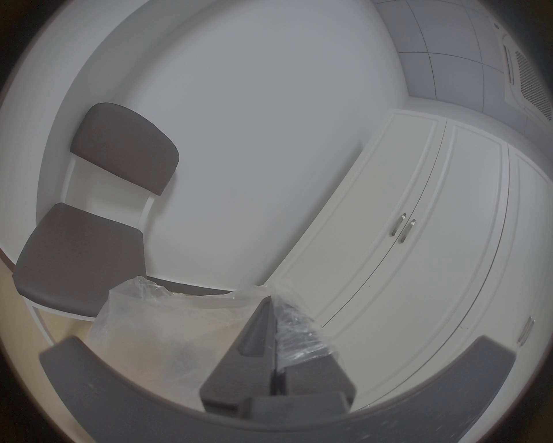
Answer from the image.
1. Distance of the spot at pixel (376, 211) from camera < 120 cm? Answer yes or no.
Yes
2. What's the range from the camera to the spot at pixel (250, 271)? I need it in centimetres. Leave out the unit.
106.5
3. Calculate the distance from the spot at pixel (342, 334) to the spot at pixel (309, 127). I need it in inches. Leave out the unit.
40.1
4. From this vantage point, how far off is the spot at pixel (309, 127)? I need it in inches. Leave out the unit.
28.9
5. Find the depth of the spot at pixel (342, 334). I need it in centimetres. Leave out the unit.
48.1
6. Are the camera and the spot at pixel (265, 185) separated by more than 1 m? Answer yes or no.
No
